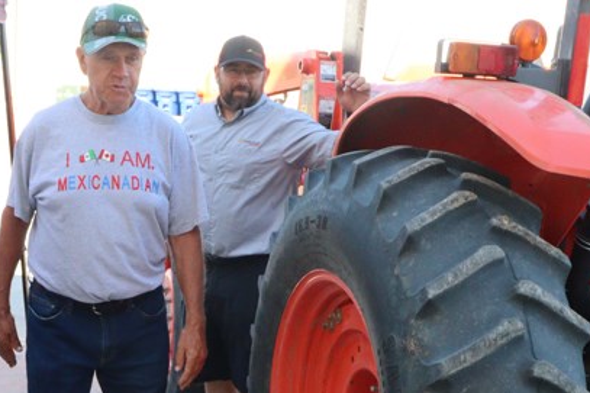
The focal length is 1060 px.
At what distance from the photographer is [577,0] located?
333 centimetres

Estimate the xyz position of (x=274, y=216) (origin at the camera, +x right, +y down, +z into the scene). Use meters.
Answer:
(-0.08, 0.08, 4.27)

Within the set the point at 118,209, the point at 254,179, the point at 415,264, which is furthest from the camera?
the point at 254,179

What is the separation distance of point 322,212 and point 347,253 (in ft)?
0.71

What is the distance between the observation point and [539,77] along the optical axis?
3.51 meters

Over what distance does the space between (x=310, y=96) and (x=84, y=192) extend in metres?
2.92

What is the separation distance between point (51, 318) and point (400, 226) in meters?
1.23

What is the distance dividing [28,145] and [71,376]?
0.73 meters

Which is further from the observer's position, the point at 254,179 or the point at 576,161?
the point at 254,179

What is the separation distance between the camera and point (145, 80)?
21482mm

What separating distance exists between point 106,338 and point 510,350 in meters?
1.36

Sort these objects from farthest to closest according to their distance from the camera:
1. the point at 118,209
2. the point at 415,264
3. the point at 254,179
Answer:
the point at 254,179 → the point at 118,209 → the point at 415,264

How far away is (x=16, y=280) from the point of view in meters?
8.70

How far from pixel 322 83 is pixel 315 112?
0.17 m

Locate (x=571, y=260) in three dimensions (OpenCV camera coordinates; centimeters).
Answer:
(74, 18, 296)

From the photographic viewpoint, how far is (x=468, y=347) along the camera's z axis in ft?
7.73

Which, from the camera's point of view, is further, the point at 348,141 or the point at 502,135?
the point at 348,141

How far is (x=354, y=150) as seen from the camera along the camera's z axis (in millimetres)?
3498

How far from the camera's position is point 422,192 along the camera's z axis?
267 cm

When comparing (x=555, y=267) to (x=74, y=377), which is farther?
(x=74, y=377)

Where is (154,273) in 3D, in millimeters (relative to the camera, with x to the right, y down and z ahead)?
(-440, 239, 3298)

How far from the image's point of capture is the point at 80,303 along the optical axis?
3211 mm

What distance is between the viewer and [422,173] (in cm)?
272
